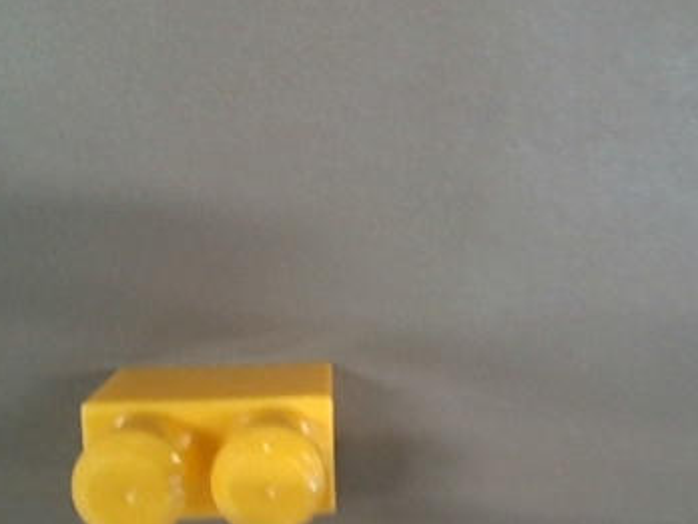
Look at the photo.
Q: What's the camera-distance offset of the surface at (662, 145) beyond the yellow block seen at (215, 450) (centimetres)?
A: 3.4
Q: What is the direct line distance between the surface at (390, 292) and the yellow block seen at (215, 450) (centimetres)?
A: 6.9
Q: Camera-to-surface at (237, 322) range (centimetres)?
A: 23.0
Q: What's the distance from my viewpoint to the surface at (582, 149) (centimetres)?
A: 22.8
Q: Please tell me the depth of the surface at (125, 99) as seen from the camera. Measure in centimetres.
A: 22.2
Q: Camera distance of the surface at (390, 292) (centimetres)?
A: 23.0
